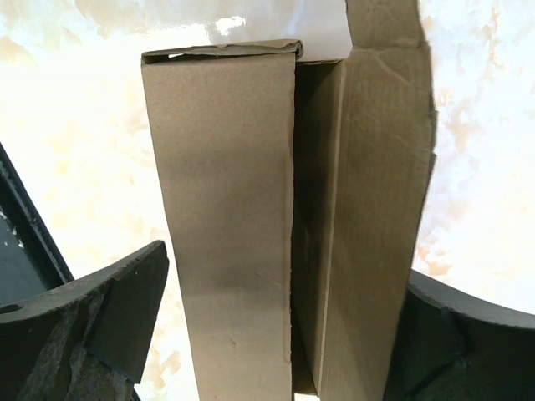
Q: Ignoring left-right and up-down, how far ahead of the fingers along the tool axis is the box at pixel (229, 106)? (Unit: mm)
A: 10 mm
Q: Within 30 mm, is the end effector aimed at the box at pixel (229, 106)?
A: nope
